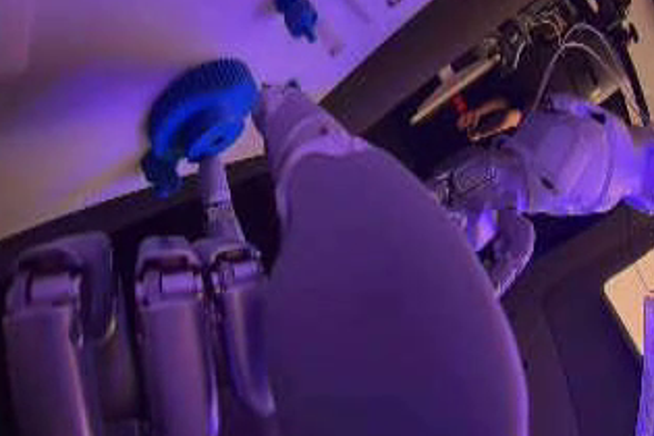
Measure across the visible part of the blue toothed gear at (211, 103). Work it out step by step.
Real size ≈ 7.9 cm
Opposite edges: (144, 171), (248, 67)
Apparent size = √((248 - 144)² + (171 - 67)²) = 147 px
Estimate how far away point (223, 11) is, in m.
0.097
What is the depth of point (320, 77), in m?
0.215
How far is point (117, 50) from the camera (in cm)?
7.9
